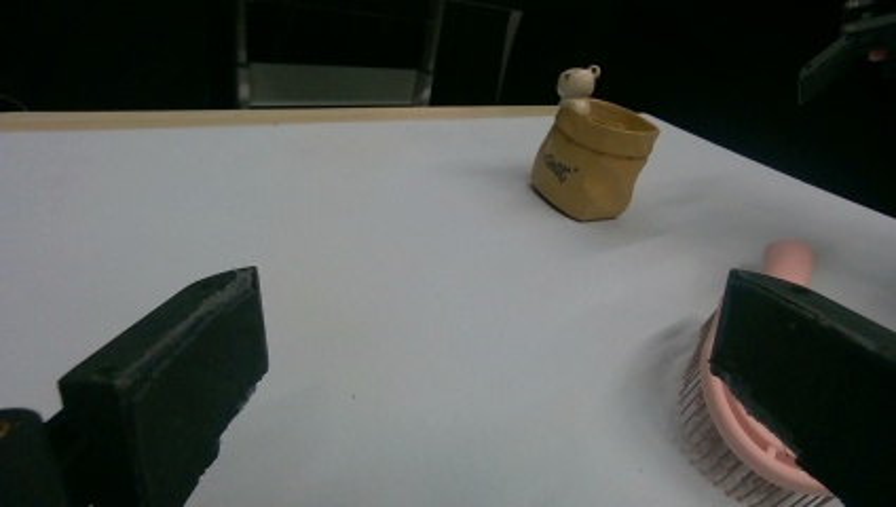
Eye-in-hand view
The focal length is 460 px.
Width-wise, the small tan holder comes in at 3.0 in.
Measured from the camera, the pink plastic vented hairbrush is 6.9 in away.
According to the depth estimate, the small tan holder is 13.1 in from the camera.
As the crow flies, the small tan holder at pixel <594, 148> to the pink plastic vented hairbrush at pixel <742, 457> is 8.7 in.
